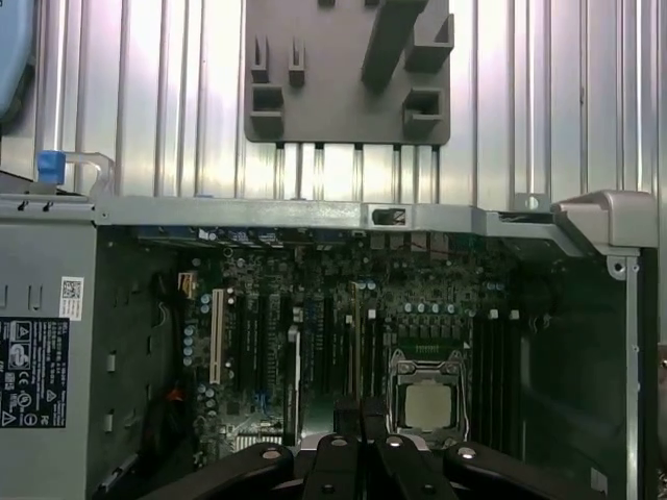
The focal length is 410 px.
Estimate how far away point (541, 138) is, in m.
0.429
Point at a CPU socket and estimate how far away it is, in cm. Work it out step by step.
Pixel: (427, 404)
Edges: (389, 399), (465, 399)
Size in pixels = 465 - 389 = 76 px
True size: about 7.3 cm
Distance = focal length * true size / size in pixels = 410 * 7.3 / 76 = 39.4 cm
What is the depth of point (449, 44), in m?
0.379
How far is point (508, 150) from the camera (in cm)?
42.6
